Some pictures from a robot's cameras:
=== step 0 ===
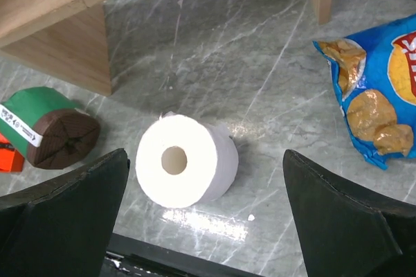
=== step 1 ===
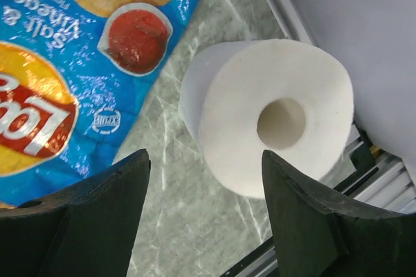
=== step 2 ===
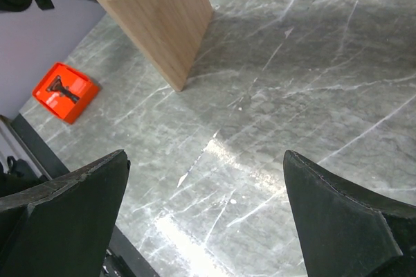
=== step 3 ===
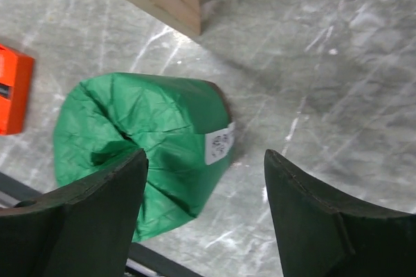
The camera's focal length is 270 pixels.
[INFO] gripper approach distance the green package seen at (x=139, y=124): 18 millimeters
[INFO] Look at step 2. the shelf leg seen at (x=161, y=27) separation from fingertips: 327 millimeters
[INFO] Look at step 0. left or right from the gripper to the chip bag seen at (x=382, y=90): Right
